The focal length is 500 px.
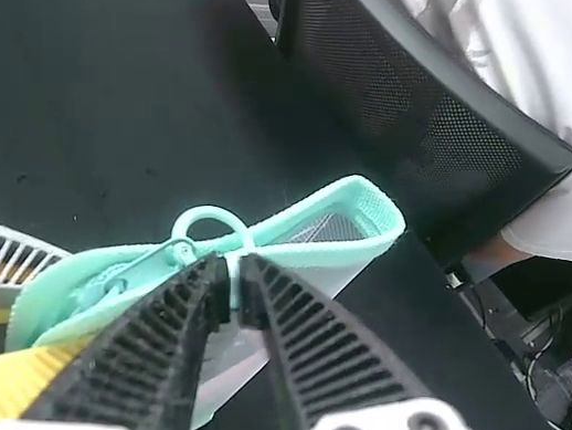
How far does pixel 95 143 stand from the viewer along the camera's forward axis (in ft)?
1.33

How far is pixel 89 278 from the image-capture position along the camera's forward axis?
0.493 feet

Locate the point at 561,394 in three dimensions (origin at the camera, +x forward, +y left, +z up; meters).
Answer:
(1.404, -0.748, -0.486)

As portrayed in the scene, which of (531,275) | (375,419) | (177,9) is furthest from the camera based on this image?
(531,275)

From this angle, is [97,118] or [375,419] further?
[97,118]

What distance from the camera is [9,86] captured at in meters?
0.40

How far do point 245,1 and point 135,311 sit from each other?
0.62 m

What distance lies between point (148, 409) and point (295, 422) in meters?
0.02

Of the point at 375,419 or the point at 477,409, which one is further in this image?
the point at 477,409

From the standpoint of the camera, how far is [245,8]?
63.6 centimetres

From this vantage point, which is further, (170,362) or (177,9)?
(177,9)

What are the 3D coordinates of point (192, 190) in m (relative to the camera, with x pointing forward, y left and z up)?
(0.424, 0.080, 0.021)

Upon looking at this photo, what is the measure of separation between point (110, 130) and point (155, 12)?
0.20 m

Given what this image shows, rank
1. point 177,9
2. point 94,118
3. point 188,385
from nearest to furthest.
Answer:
1. point 188,385
2. point 94,118
3. point 177,9

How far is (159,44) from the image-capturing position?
518 mm

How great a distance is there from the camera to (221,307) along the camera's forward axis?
12.9 centimetres

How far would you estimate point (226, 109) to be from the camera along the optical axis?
50.5 centimetres

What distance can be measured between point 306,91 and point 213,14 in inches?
5.75

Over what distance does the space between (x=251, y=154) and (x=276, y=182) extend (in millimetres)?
39

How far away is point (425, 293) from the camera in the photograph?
0.48 metres

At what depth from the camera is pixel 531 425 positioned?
44.2 centimetres

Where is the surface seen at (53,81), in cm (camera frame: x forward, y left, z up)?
(42.4, 20.0, 11.5)

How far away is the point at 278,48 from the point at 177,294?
22.62 inches
